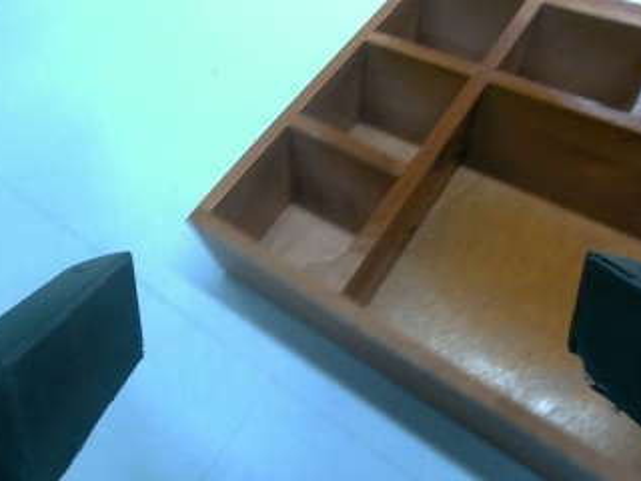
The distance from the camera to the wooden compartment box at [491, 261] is 7.9 in.
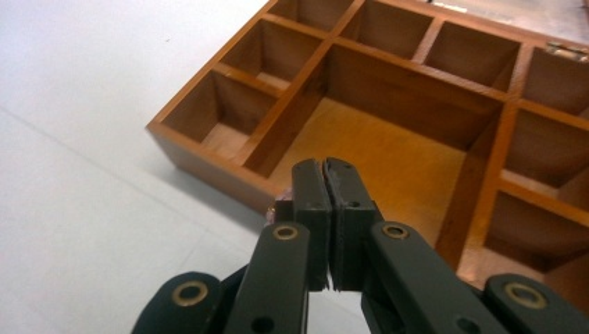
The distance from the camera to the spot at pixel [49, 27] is 12.5 in.
